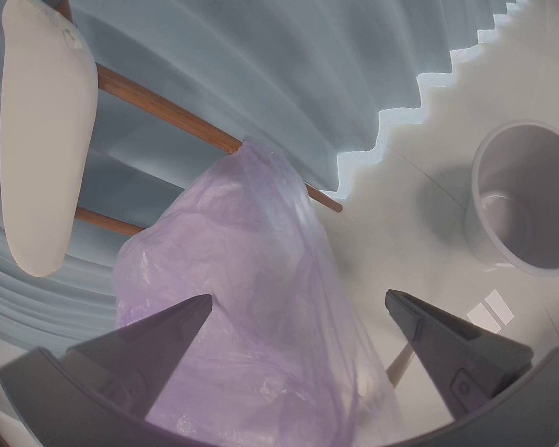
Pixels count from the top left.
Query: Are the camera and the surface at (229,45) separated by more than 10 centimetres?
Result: yes
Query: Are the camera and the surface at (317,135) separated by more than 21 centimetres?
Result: yes
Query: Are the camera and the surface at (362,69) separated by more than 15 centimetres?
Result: yes
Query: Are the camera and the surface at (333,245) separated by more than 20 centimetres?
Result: yes
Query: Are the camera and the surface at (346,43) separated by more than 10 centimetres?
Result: yes
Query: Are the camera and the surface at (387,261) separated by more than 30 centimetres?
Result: yes
